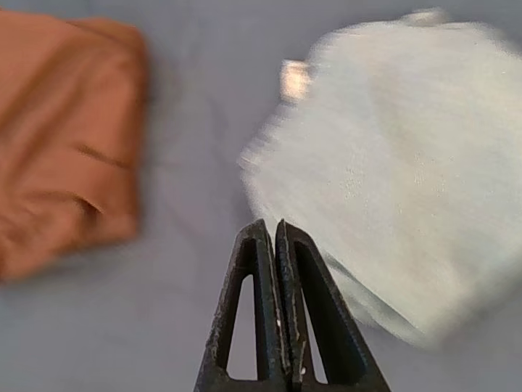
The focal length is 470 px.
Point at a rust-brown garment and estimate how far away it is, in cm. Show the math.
Location: (43, 73)
Edge pixels: (32, 14), (56, 257)
Size in pixels = sqrt((56 - 32)^2 + (257 - 14)^2) = 244 px
Physical size: about 25.6 cm
Depth = focal length * physical size / size in pixels = 470 * 25.6 / 244 = 49.3 cm
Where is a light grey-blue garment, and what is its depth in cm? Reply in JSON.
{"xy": [446, 158], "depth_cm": 34.2}
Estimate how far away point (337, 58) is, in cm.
39.9
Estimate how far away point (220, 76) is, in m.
0.494
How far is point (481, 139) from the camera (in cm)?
34.1
